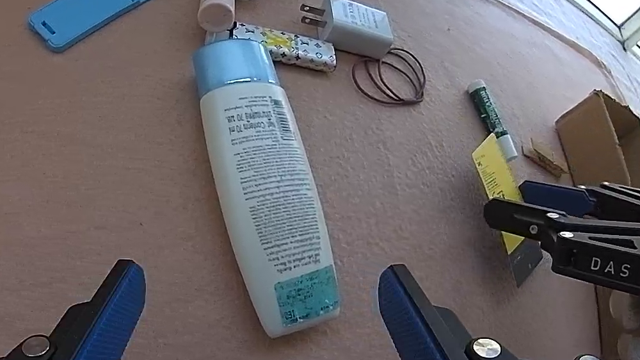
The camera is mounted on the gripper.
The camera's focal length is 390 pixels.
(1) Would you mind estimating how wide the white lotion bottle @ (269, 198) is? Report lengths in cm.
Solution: 4.4
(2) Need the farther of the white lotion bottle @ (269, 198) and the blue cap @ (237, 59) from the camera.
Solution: blue cap
